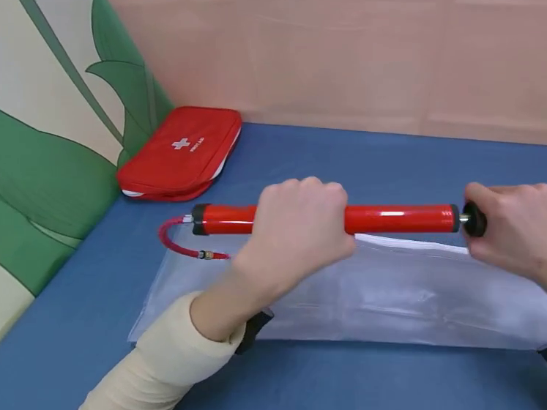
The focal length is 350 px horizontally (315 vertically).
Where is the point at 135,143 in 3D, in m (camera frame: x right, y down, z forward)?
(-0.237, -0.123, 0.672)

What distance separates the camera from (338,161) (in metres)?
0.623

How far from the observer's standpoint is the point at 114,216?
2.022 feet

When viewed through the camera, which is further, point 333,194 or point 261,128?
point 261,128

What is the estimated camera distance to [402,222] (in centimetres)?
30.5

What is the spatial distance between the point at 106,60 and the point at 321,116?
1.193ft

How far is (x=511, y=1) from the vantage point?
16.30 inches

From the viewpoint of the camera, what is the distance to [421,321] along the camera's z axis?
37.2cm

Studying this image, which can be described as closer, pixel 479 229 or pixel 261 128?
pixel 479 229

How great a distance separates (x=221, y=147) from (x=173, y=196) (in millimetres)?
122

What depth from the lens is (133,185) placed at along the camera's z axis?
60.7 cm

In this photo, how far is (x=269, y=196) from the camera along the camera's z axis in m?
0.297

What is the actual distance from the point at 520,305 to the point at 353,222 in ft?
0.794

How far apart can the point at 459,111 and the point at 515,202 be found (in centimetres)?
39.4

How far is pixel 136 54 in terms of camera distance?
63.9 cm

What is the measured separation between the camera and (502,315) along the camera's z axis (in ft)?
1.178

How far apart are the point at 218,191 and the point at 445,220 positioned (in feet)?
1.337

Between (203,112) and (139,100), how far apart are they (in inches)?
4.37

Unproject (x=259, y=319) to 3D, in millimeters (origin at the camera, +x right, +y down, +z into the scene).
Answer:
(-11, 124, 362)

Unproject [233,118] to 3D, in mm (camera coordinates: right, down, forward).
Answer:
(-75, -188, 698)
